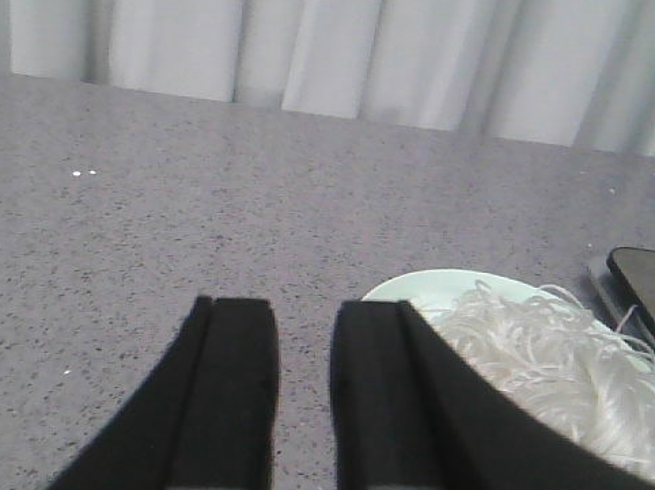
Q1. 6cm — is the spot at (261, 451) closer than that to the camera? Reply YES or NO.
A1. NO

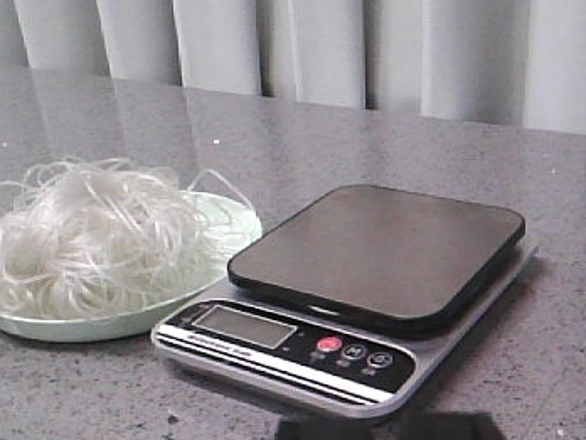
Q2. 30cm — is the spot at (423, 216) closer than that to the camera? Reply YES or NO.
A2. NO

